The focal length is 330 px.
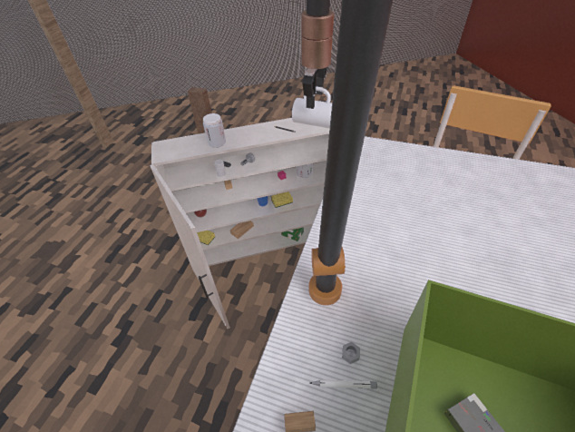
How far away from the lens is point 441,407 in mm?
697

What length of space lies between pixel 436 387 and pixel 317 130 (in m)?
1.14

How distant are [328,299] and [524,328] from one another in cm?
40.7

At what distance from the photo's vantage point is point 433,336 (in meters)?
0.78

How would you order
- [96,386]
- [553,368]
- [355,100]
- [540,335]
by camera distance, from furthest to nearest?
1. [96,386]
2. [553,368]
3. [540,335]
4. [355,100]

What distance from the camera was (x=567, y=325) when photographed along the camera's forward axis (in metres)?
0.59

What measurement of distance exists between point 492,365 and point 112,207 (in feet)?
7.78

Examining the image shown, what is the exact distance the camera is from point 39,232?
7.252 feet

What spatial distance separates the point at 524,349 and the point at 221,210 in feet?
4.84

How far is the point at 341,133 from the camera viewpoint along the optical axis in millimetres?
456

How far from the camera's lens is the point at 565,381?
2.306ft

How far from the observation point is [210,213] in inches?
72.22

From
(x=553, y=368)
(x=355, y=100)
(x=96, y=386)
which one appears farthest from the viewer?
(x=96, y=386)

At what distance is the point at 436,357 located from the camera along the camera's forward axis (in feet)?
2.52

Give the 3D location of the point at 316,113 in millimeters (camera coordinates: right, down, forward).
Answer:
(75, -268, 879)

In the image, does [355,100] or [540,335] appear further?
[540,335]

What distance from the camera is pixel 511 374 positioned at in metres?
0.74

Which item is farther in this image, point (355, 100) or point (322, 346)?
point (322, 346)

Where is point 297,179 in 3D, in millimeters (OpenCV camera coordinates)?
(56, -196, 1778)

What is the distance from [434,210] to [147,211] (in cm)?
189.4

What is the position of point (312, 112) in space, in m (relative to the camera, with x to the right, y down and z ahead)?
(0.066, -0.271, 0.882)

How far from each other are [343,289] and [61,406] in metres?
1.44
